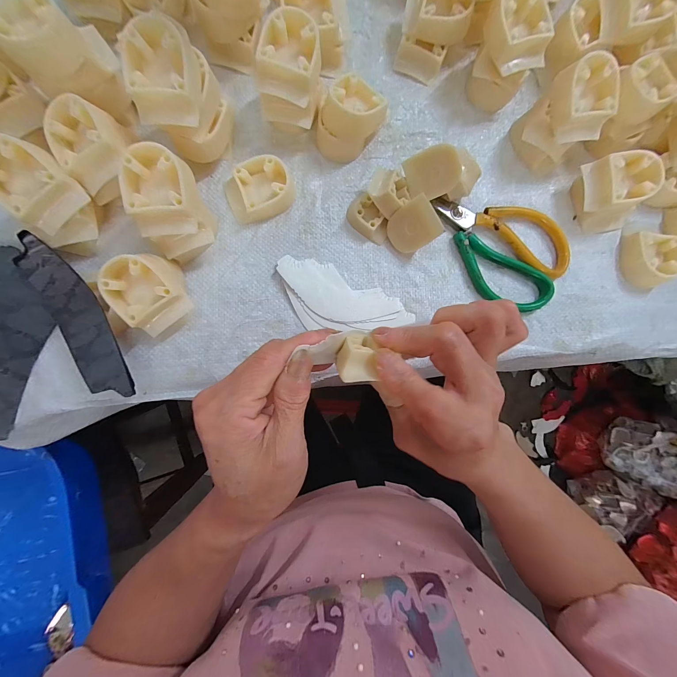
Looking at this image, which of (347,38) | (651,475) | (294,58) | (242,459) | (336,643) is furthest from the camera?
(651,475)

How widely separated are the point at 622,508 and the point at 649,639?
0.956 m

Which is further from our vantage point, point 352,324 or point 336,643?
point 352,324

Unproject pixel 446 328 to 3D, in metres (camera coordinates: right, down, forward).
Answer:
(0.054, -0.005, 0.148)

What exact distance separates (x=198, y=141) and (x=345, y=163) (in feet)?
0.437

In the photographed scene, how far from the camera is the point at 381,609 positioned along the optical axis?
0.617ft

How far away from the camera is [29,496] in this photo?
1.525ft

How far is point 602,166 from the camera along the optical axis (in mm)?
273

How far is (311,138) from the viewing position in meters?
0.294

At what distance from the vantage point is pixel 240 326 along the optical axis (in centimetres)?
27.2

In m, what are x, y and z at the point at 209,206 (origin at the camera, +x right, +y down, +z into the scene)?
(-0.121, -0.125, 0.278)

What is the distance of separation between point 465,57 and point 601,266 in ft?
0.852

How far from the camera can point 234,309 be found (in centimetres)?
27.3

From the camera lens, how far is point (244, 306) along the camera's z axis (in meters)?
0.274

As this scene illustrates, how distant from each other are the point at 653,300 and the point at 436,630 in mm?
360

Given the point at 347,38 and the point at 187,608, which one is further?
the point at 347,38

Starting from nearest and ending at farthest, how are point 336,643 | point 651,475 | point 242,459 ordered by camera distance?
point 242,459, point 336,643, point 651,475

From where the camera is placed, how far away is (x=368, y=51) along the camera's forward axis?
0.302 metres

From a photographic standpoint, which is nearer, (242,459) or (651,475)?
(242,459)

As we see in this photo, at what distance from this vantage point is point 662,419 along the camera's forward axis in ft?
3.020

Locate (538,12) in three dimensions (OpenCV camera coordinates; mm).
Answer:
(174, -284, 257)

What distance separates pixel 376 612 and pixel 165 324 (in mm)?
259

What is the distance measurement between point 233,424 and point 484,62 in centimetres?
38.0
